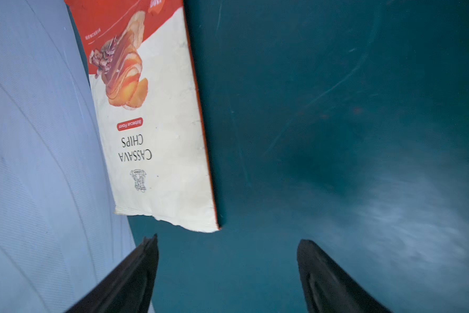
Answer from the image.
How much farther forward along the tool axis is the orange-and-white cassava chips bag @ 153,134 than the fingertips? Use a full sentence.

In the gripper's forward direction, the gap from the tips to the orange-and-white cassava chips bag @ 153,134 measures 0.113 meters.

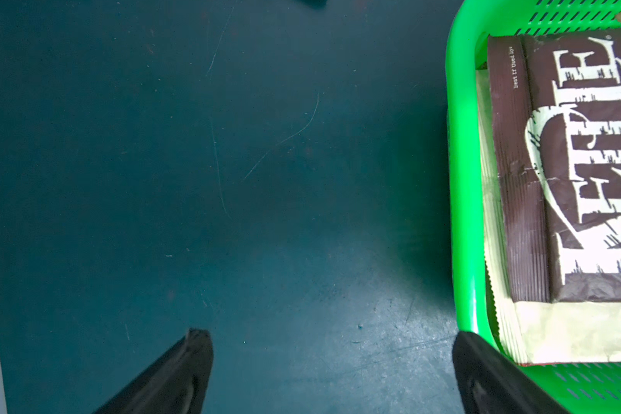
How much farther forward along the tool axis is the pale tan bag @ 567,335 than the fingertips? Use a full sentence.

In the gripper's forward direction, the gap from the tips to the pale tan bag @ 567,335 measures 0.043 meters.

